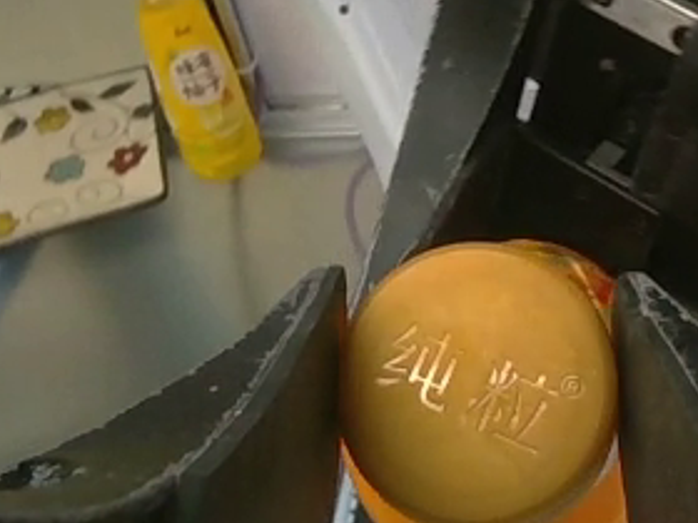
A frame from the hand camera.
### how far away is the spot at (180,215) from the camera in this shot
Tell me briefly.
From the lens, the spot at (180,215) is about 869 mm away.

### How far off is the spot at (579,357) from whoever took this picture? Tell me briefly.
Measured from the camera, the spot at (579,357) is 129 mm away.

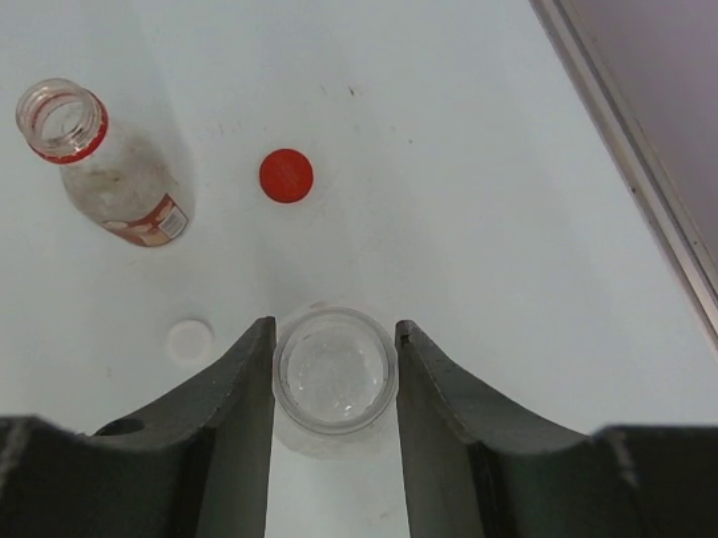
### how far away is the spot at (33,395) from the camera in this shot
Tell me briefly.
From the lens, the spot at (33,395) is about 345 mm away.

### How far off is the spot at (133,279) from whoever took this picture? Tell me briefly.
Measured from the camera, the spot at (133,279) is 366 mm away.

